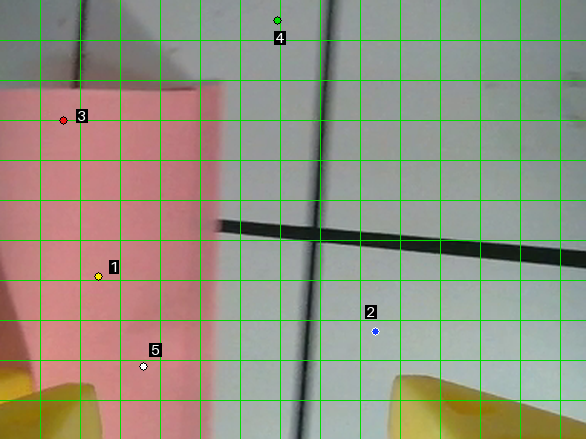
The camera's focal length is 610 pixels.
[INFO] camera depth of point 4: 0.180 m.
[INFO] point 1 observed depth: 0.205 m.
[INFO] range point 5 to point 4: 0.119 m.
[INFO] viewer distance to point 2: 0.165 m.
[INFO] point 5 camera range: 0.198 m.
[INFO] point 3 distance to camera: 0.213 m.
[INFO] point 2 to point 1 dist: 0.098 m.
